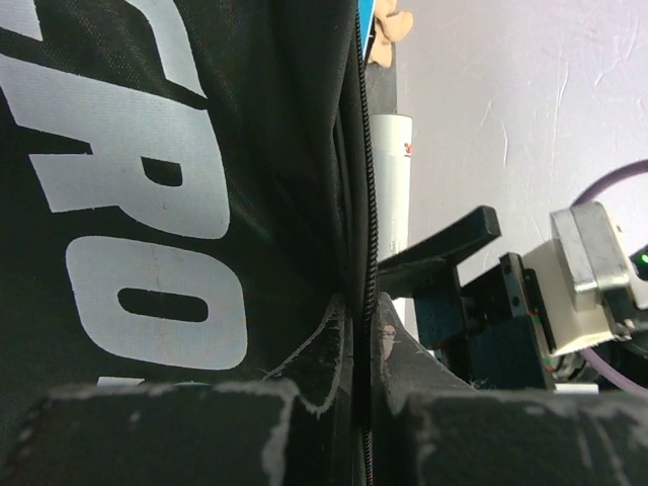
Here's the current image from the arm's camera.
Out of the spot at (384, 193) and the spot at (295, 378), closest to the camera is the spot at (295, 378).
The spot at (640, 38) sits 21.0 in from the camera.
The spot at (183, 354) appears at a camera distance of 8.1 in.
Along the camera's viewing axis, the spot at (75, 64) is 6.9 in out.
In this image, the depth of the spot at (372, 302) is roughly 4.7 in.
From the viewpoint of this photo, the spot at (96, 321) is 7.8 in away.
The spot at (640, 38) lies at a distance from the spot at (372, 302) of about 25.4 in.
